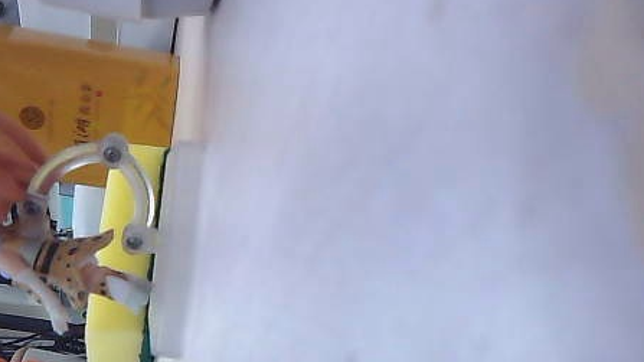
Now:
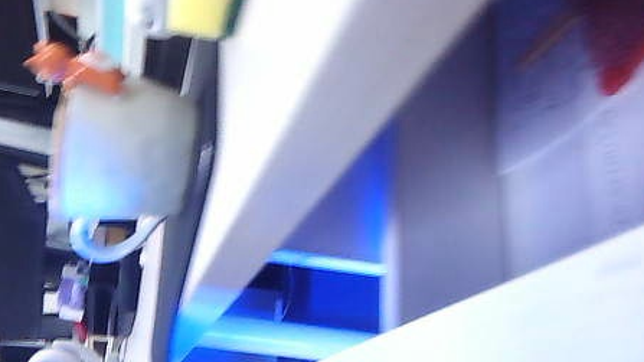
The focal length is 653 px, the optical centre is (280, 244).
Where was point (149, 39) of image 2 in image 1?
hidden
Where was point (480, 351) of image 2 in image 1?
out of view
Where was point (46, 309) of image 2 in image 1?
out of view
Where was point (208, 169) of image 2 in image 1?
out of view
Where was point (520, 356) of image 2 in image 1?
out of view
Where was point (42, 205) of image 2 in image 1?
out of view
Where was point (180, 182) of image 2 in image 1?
out of view
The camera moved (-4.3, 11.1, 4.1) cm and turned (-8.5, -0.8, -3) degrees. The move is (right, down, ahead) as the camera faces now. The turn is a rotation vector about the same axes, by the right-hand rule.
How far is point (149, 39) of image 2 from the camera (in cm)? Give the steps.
Same point in image 1: hidden, so can't triangulate
Estimated depth ≈ 68.6 cm
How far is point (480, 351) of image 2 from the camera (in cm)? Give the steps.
Same point in image 1: out of view, so can't triangulate
Estimated depth ≈ 11.1 cm
